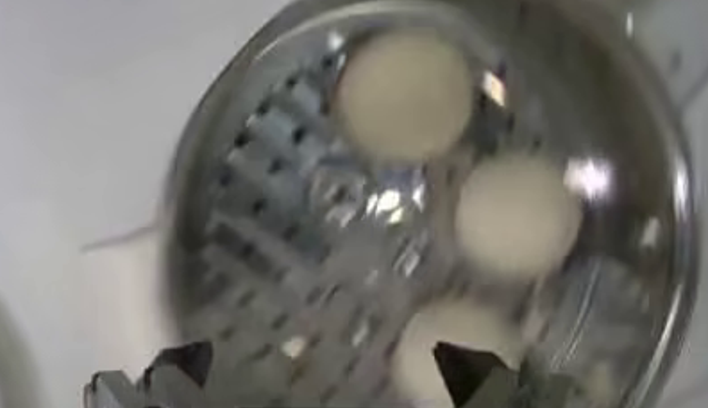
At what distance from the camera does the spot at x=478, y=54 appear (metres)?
It's 0.366 metres away.
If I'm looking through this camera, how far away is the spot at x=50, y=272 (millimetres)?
The spot at x=50, y=272 sits about 435 millimetres away.
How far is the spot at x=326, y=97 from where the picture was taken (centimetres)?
That's 34.7 centimetres.
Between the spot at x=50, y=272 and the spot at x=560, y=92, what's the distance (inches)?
It's about 15.1 inches.
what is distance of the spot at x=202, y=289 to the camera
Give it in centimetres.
It's 33.2 centimetres away.
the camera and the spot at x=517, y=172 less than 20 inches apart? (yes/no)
Yes
